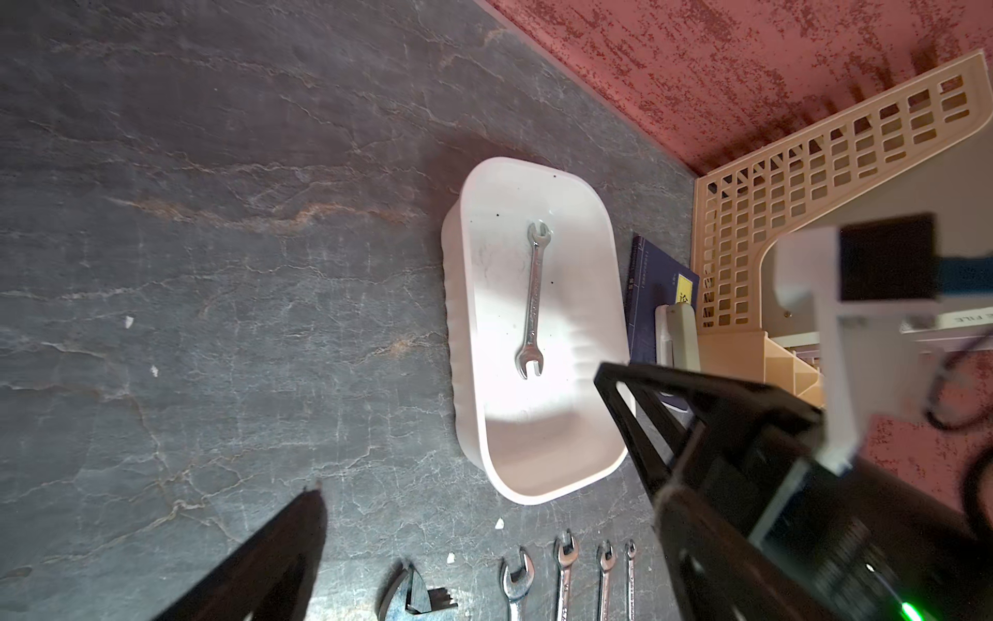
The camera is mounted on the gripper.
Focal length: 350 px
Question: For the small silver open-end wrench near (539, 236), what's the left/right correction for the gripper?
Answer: Right 0.049 m

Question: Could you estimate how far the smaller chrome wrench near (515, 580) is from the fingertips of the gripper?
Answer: Approximately 0.273 m

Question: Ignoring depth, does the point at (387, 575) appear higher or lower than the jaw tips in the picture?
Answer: Lower

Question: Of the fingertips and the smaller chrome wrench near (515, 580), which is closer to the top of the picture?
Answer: The fingertips

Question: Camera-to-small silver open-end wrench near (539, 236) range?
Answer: Approximately 0.363 m

